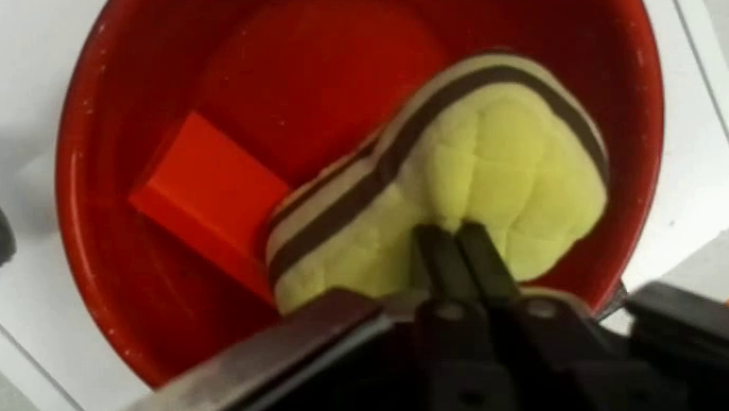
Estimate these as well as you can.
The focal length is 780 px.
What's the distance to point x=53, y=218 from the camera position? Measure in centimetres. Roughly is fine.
23

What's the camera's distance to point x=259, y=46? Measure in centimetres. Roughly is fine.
23

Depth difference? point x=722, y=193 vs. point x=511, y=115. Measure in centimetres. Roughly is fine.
14

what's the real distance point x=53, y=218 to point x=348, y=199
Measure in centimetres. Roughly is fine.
10

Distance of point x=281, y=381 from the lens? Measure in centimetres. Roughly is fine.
11

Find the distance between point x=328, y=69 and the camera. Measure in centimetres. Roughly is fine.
24

